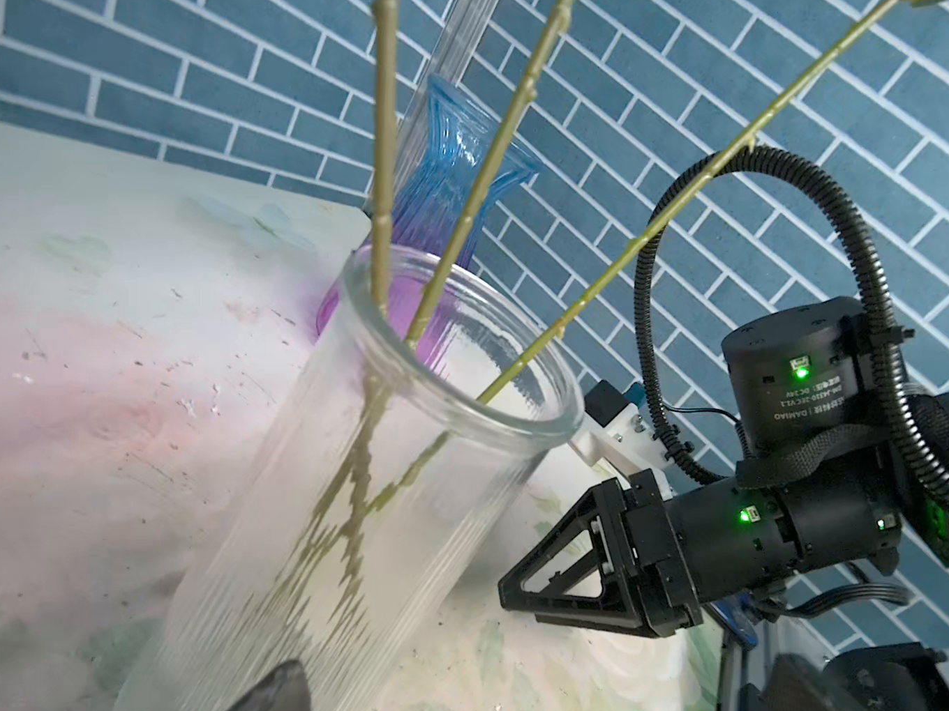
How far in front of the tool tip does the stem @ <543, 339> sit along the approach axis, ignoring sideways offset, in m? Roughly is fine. roughly 0.07 m
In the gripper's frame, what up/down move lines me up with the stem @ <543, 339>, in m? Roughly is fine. 0.04 m up
